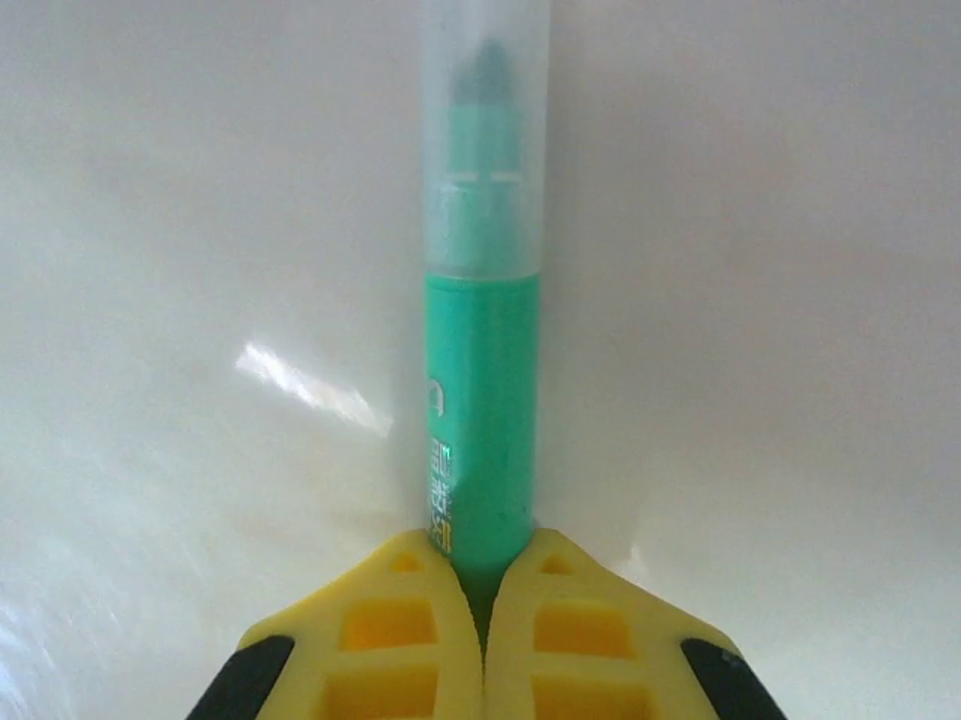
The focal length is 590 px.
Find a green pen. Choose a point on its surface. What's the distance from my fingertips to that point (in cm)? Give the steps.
Where the fingertips would meet: pixel (486, 570), depth: about 9.4 cm
Green pen: pixel (485, 60), depth: about 7.0 cm
Forward = object depth - fingertip depth = 7.0 - 9.4 = -2.4 cm
Right of the fingertips: about 0.0 cm
Down from the fingertips: about -7.0 cm
Total distance = sqrt(forward^2 + right^2 + down^2) = sqrt((-2.4)^2 + 0.0^2 + (-7.0)^2) = 7.4 cm
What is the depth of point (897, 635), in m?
0.094
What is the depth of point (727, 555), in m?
0.093
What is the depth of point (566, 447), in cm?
9.1
